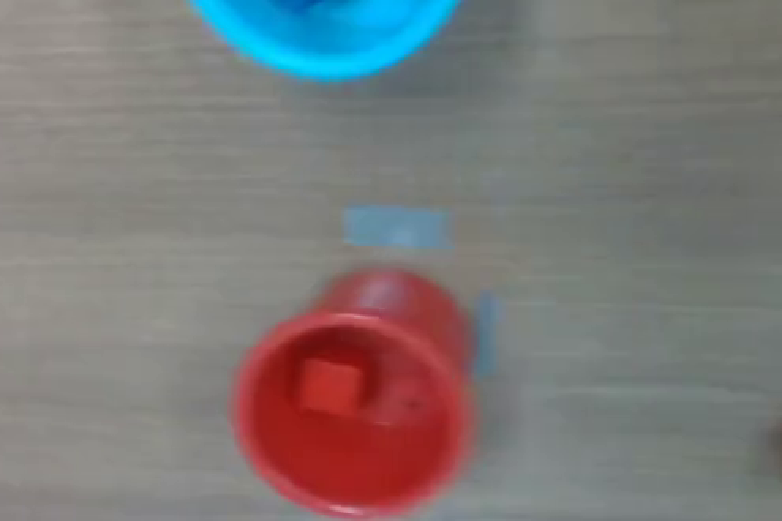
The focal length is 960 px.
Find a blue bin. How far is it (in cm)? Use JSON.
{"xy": [324, 44], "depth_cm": 33.7}
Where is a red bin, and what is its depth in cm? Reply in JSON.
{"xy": [351, 482], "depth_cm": 40.8}
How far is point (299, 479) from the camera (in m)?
0.400
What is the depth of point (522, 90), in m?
0.387
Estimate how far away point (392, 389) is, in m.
0.446
